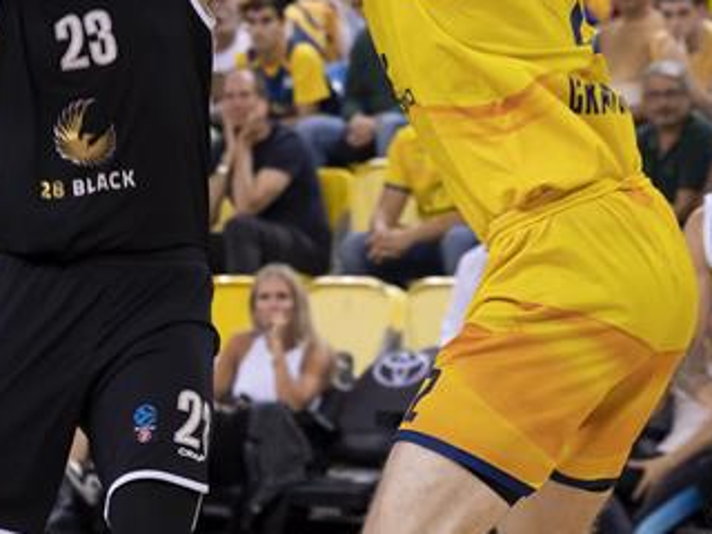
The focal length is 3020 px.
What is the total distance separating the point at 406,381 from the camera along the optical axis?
40.6 feet

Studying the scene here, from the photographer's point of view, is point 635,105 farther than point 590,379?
Yes

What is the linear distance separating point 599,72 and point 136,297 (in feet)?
3.41

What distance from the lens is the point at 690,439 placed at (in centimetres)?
1168

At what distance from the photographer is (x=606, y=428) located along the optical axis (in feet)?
18.3

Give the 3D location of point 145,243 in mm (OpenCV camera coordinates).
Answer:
(-417, -46, 5999)

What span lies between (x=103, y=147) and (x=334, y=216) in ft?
26.4

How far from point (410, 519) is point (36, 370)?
3.60 ft

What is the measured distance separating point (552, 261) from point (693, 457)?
6.45 m

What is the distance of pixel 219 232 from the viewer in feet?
44.1

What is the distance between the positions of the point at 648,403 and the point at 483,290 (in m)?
0.41

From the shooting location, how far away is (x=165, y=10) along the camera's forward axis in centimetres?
609

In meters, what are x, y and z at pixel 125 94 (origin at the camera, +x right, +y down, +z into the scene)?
(-0.46, -0.34, 6.00)

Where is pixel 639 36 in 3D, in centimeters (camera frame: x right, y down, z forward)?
(121, -99, 1302)

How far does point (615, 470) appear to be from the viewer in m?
5.73

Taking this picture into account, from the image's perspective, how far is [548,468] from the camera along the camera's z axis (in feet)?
17.3

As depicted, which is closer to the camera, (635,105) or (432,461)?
(432,461)

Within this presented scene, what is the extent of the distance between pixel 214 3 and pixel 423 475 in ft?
30.1

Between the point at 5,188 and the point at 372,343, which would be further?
the point at 372,343

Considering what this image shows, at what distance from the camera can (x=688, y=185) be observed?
12.2 meters

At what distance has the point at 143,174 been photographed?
599 cm
